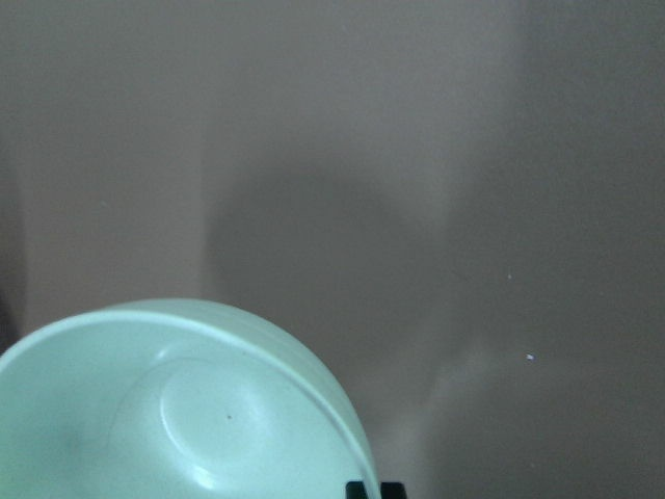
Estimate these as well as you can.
Prompt: What depth does the camera see the surface at [168, 309] at? In inches, please. Digits only.
Response: 7.0

Prompt: Estimate the distance between the camera and the surface at [220, 301]. In inches, please. Digits only.
Response: 11.5

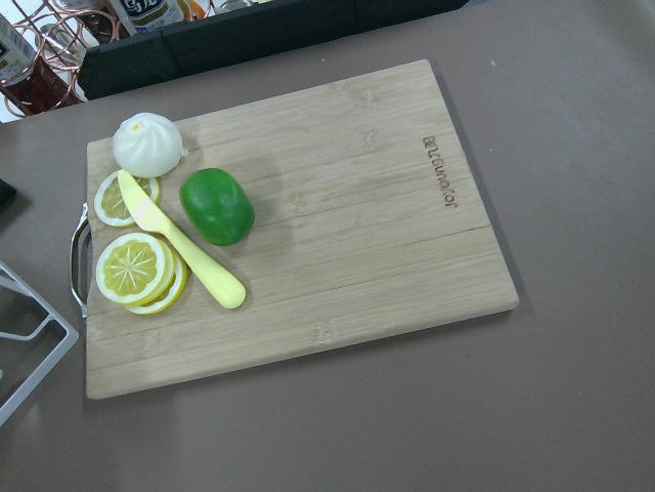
Prompt: What depth does the camera see the surface at [273, 463] at? In inches, please. Digits only.
Response: 13.3

Prompt: Estimate the distance between the camera and the surface at [534, 167]. In inches, please. Digits only.
Response: 15.6

